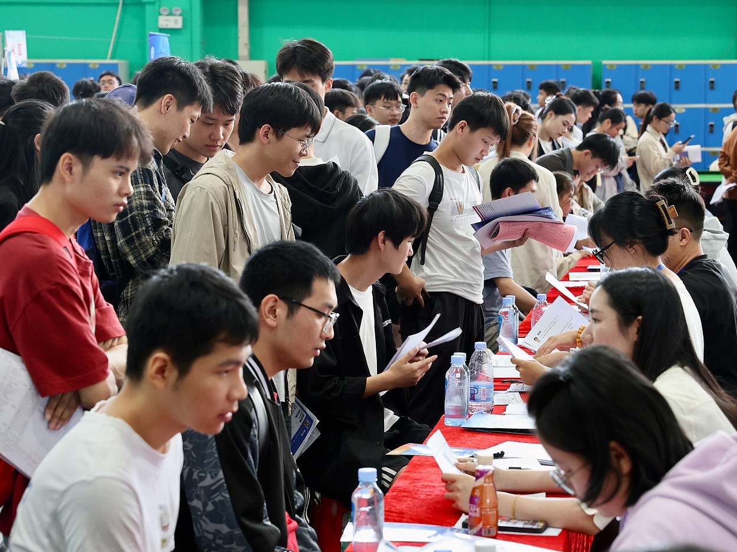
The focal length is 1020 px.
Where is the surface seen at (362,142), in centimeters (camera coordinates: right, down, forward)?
(-3, -56, 430)

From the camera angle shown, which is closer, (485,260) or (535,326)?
(535,326)

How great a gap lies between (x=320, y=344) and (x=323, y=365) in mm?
650

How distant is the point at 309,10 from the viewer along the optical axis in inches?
472

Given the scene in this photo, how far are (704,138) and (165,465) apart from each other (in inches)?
414

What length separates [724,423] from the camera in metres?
2.04

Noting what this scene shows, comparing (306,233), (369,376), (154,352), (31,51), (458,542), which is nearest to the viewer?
(154,352)

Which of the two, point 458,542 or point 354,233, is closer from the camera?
point 458,542

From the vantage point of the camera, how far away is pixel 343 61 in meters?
11.8

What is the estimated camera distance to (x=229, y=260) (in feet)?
9.39

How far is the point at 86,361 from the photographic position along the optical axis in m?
1.87

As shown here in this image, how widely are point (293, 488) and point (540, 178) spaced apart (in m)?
3.19

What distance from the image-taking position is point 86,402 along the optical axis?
6.28 feet

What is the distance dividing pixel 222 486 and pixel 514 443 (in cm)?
105

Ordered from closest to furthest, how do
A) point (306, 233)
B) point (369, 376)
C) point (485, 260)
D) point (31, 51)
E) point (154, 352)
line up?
point (154, 352) < point (369, 376) < point (306, 233) < point (485, 260) < point (31, 51)

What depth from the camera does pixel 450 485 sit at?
2.20 m

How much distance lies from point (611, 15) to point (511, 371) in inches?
355

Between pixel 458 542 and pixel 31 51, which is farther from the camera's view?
pixel 31 51

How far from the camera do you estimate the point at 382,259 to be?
305cm

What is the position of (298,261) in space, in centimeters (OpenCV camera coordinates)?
(-15, -3, 219)

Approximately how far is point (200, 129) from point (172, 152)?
5.3 inches

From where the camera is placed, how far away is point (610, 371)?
5.15 ft

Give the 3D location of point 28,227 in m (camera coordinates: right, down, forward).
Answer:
(-0.63, -0.09, 1.92)
